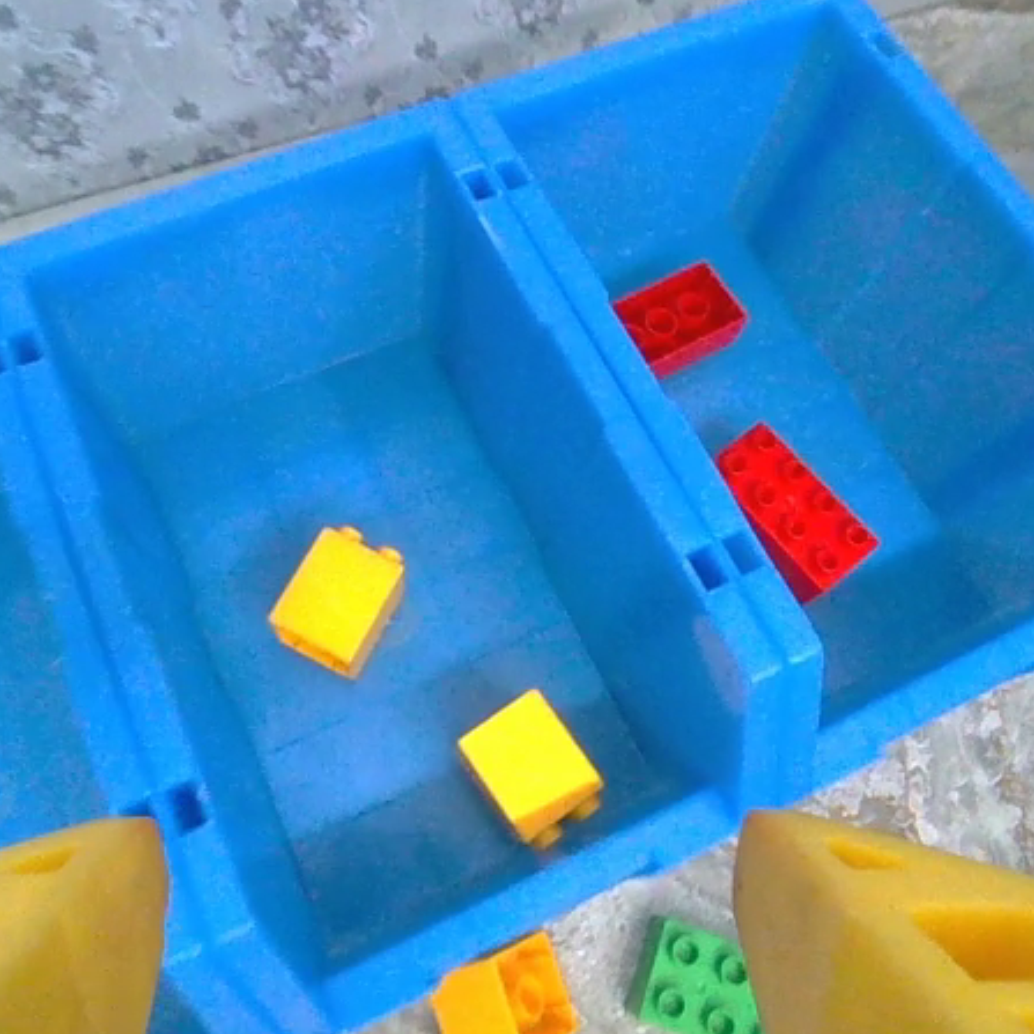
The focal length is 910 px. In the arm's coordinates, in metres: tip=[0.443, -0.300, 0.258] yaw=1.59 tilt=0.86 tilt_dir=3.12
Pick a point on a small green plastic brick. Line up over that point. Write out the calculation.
Small green plastic brick: at (692, 991)
Where the gripper would land: (415, 900)
Offset right in the image ≈ 0.086 m
Offset up in the image ≈ -0.028 m
Image right, in the arm's axes = (cos(yaw), sin(yaw)) = (cos(1.59), sin(1.59)) = (-0.019, 1.000)
Image up, in the arm's axes = (-sin(yaw), cos(yaw)) = (-1.000, -0.019)
Move = offset right × image right + offset up × image up = 0.086 × (-0.019, 1.000) + (-0.028) × (-1.000, -0.019) = (0.026, 0.087) m
New position = tip + move = (0.443, -0.300) + (0.026, 0.087) = (0.469, -0.213) m
Length of the move = √(0.026² + 0.087²) = 0.091 m
Already lined up (within 0.02 m)? 0.091 ≥ 0.02, so no
